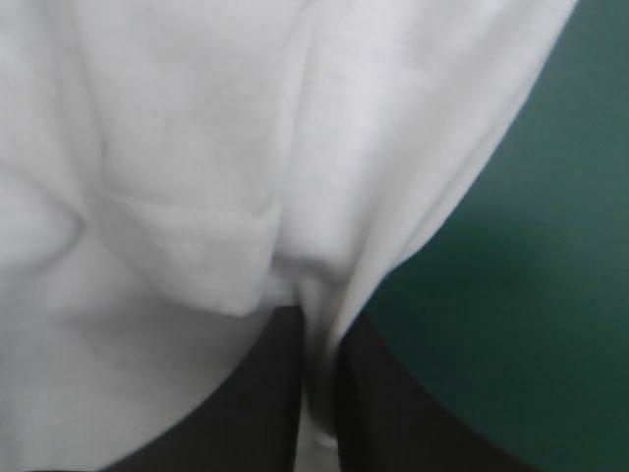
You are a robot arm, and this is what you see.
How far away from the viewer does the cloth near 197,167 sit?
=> 9.8 cm.
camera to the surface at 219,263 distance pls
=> 10.3 cm.
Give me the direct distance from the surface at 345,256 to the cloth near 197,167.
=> 3.7 cm.
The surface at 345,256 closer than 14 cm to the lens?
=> Yes.
